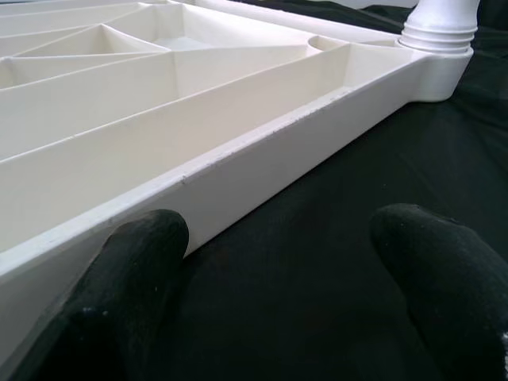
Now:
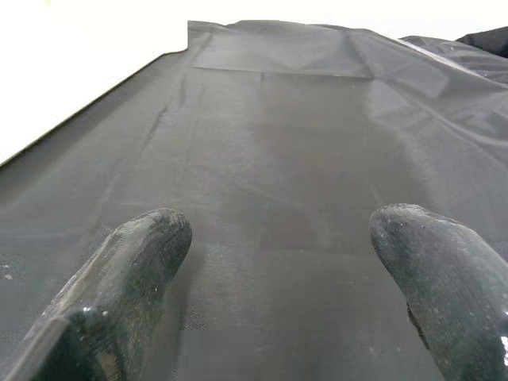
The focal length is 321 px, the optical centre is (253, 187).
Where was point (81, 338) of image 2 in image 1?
on the gripper
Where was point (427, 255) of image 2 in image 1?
on the gripper
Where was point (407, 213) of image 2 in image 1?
on the gripper
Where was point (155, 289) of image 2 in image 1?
on the gripper
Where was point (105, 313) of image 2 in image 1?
on the gripper
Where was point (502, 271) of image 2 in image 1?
on the gripper
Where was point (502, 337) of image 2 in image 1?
on the gripper
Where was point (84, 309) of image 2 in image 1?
on the gripper
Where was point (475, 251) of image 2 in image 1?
on the gripper
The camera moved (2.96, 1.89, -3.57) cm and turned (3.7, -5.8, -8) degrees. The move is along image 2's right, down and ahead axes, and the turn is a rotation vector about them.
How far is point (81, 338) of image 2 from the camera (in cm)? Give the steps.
In image 1: it moves with the camera, so can't triangulate
Estimated depth: about 5.7 cm
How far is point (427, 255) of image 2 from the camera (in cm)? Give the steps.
In image 1: it moves with the camera, so can't triangulate
Estimated depth: about 7.2 cm
